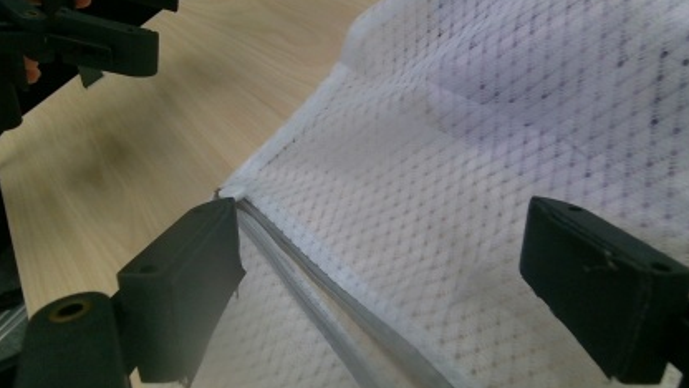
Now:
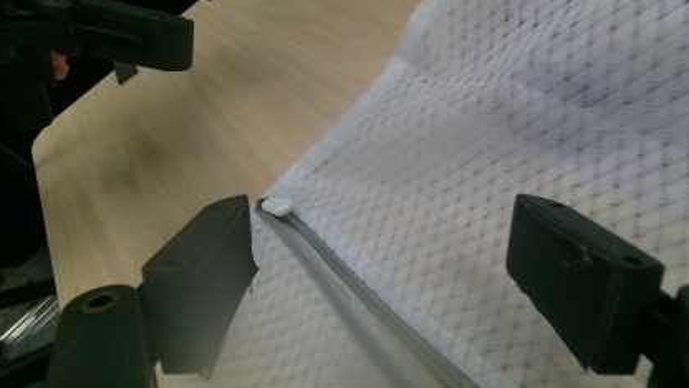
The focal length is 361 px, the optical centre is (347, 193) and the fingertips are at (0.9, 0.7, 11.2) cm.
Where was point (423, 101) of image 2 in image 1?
[359, 100]
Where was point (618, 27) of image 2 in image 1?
[503, 39]
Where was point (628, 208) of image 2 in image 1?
[528, 191]
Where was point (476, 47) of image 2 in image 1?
[404, 54]
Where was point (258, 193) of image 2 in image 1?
[217, 184]
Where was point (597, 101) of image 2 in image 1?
[491, 99]
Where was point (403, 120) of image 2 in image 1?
[343, 116]
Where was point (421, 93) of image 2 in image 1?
[359, 94]
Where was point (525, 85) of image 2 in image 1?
[437, 85]
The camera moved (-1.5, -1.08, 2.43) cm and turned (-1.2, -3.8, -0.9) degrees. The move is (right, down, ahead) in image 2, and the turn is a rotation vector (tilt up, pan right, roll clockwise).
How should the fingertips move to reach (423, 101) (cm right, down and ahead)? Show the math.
Same point in image 1: (359, 100)
Lens distortion: small
Without the rotation = (359, 100) rotated by (1.2, 3.8, 0.9) degrees = (385, 92)
Disparity in x = 385 - 423 = -38 px
Pixels from centre = 385 - 347 = 38 px
Depth = (focal length * move right - pixels from centre * move ahead) / disparity = (361 * (-1.5) - 38 * 2.43) / (-38) = (-541.5 - 92.34) / (-38) = -633.84 / (-38) = 16.7 cm
Right of the camera = (x - centre x) * depth / focal length = (423 - 347) * 16.7 / 361 = 3.5 cm
Down from the camera = (y - centre y) * depth / focal length = (101 - 193) * 16.7 / 361 = -4.3 cm
Offset = (right, down, depth) - fingertips = (3.5, -4.3, 16.7) - (0.9, 0.7, 11.2) = (2.6, -5.0, 5.5) cm
Between the fingers? no
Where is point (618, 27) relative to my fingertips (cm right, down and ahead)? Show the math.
Same point in image 1: (503, 39)
Lens distortion: small
Without the rotation = (503, 39) rotated by (1.2, 3.8, 0.9) degrees = (537, 28)
Disparity in x = 537 - 618 = -81 px
Pixels from centre = 537 - 347 = 190 px
Depth = (focal length * move right - pixels from centre * move ahead) / disparity = (361 * (-1.5) - 190 * 2.43) / (-81) = (-541.5 - 461.7) / (-81) = -1003.2 / (-81) = 12.4 cm
Right of the camera = (x - centre x) * depth / focal length = (618 - 347) * 12.4 / 361 = 9.3 cm
Down from the camera = (y - centre y) * depth / focal length = (27 - 193) * 12.4 / 361 = -5.7 cm
Offset = (right, down, depth) - fingertips = (9.3, -5.7, 12.4) - (0.9, 0.7, 11.2) = (8.4, -6.4, 1.2) cm
Between the fingers? no
